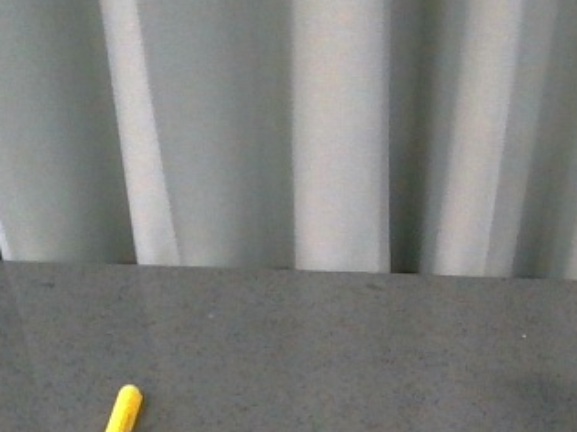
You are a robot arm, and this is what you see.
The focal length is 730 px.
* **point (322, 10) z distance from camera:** 574 mm
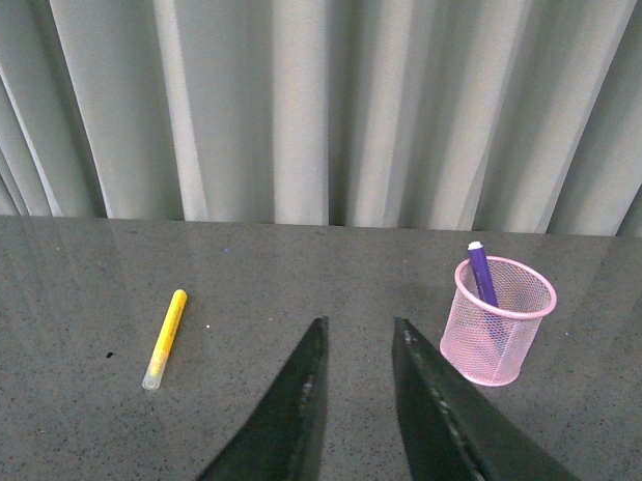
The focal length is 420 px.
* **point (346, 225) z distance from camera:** 698 mm
